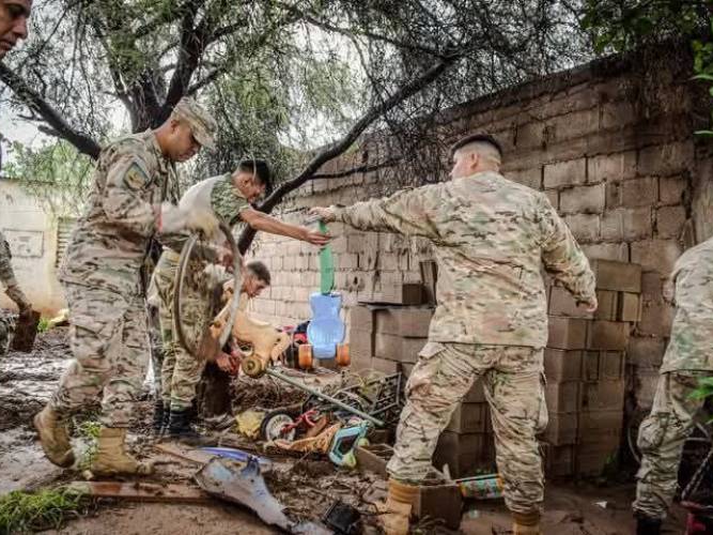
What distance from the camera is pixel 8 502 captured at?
257cm

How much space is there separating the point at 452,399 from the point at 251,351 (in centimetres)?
192

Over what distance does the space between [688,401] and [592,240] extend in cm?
203

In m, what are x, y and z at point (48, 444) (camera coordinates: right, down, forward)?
(-1.72, 0.99, 3.10)

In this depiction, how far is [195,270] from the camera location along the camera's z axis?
12.6 feet

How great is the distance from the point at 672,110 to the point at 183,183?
5551 millimetres

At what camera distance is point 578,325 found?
13.3ft

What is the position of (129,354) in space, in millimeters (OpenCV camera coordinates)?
(-1334, 513, 3258)

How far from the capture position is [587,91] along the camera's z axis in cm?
483

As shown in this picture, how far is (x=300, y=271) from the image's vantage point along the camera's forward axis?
909 cm

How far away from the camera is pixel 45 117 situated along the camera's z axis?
5.63 m

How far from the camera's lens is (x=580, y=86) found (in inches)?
192

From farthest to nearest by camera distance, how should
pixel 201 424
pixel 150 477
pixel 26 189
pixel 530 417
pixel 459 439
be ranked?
pixel 26 189 → pixel 201 424 → pixel 459 439 → pixel 150 477 → pixel 530 417

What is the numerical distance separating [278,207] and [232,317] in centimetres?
667

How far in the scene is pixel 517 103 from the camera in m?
5.46

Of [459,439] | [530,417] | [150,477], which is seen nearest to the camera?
[530,417]

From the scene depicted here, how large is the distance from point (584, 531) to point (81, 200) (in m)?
6.55

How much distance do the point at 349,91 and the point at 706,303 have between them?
14.3 feet

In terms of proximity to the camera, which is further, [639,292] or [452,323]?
[639,292]

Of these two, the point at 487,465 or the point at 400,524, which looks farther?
the point at 487,465

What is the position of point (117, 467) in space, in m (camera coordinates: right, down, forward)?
(-1.36, 1.13, 3.14)

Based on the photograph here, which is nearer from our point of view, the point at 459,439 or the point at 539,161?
the point at 459,439

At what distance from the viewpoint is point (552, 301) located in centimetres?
420
